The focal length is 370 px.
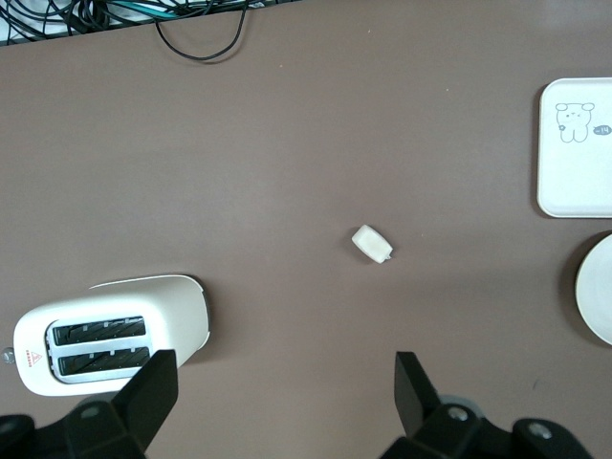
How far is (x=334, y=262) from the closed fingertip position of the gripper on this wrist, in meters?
0.467

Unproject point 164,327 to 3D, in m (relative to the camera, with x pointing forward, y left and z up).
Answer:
(0.485, 0.189, -0.123)

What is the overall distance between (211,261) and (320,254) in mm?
188

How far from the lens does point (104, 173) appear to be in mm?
643

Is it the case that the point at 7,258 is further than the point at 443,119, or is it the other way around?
the point at 7,258

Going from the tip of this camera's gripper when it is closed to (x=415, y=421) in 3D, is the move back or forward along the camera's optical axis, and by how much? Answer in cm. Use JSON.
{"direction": "back", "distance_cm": 4.5}

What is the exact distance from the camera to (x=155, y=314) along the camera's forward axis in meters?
0.483

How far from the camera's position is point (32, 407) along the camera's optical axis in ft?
2.174

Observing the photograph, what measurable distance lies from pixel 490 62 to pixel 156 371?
26.61 inches

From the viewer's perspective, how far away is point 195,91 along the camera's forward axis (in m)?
0.631

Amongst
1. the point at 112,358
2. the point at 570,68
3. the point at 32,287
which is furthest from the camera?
the point at 32,287

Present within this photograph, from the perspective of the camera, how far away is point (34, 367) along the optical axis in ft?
1.626

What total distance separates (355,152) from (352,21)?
21.8 cm

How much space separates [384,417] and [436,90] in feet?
1.833

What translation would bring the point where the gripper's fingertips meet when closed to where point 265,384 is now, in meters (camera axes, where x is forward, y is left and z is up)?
(0.477, 0.065, -0.200)

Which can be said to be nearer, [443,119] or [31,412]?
[443,119]

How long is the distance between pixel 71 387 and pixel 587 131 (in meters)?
0.866

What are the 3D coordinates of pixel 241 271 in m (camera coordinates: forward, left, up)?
(0.636, 0.116, -0.064)

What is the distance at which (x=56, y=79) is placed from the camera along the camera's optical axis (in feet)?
2.106

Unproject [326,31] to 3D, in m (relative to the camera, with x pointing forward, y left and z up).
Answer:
(0.616, -0.029, 0.339)

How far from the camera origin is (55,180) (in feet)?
2.126

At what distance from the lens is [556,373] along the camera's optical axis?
61.5 centimetres

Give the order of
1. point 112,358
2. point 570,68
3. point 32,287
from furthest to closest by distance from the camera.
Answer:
1. point 32,287
2. point 570,68
3. point 112,358

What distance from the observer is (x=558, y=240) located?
608mm

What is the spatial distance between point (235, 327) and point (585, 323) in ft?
1.928

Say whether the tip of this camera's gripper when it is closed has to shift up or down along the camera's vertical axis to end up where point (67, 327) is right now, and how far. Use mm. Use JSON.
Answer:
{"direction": "down", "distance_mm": 70}
